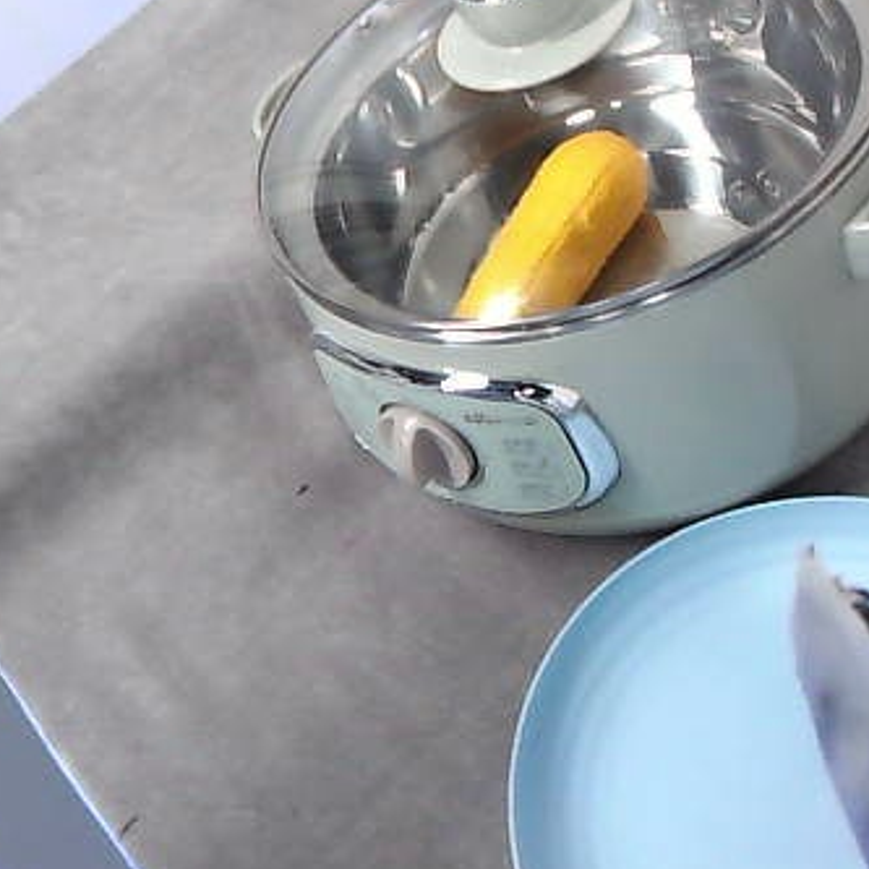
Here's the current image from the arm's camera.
If this photo were flipped horizontally, which side would the lid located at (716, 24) be on, right or left?
Answer:
left
Panning which way, left or right, would carry the lid out of view before it ever reaches the centre?
Answer:
left
